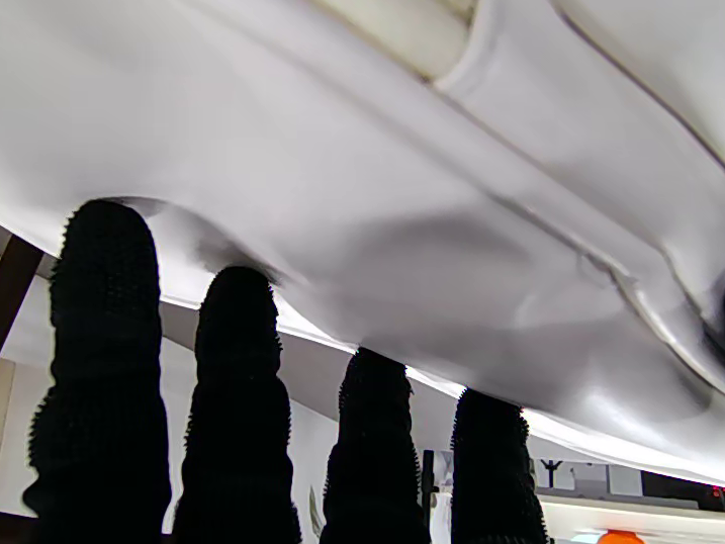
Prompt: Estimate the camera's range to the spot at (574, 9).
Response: From where the picture was taken, the spot at (574, 9) is about 6.8 cm away.

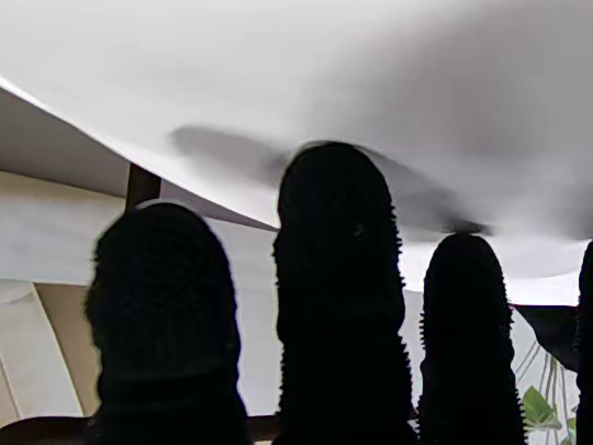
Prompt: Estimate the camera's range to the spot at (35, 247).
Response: From where the picture was taken, the spot at (35, 247) is about 49.5 cm away.

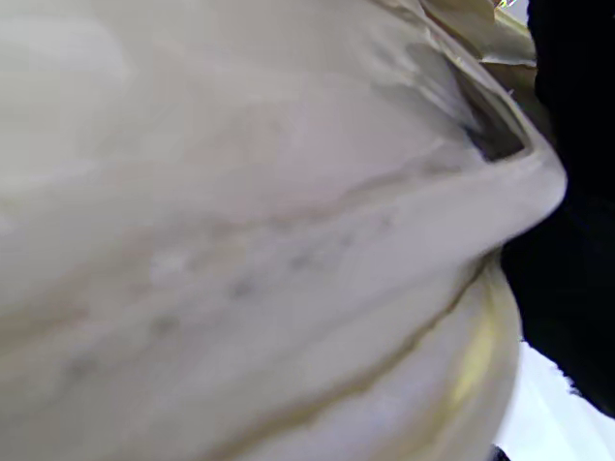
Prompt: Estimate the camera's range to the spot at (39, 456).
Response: From where the picture was taken, the spot at (39, 456) is about 5.7 cm away.

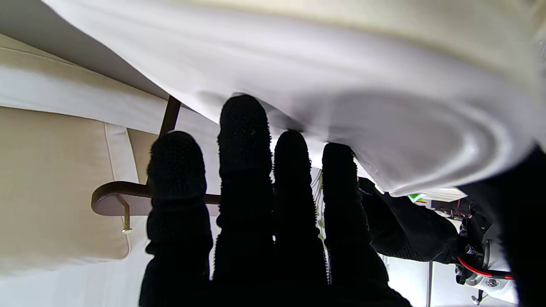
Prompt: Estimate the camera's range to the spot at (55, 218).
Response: From where the picture was taken, the spot at (55, 218) is about 32.3 cm away.

